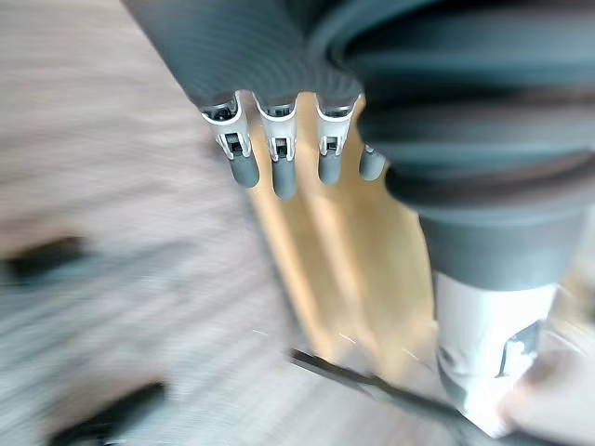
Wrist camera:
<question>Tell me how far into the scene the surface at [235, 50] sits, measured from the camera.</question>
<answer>~0.06 m.</answer>
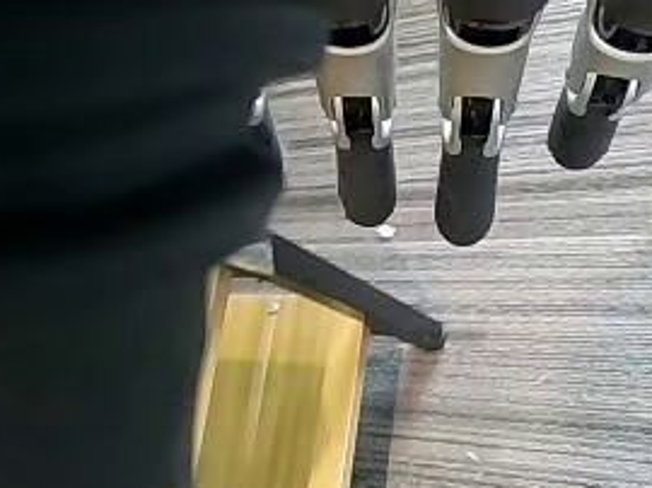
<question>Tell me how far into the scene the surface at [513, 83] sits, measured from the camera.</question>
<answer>~0.13 m.</answer>
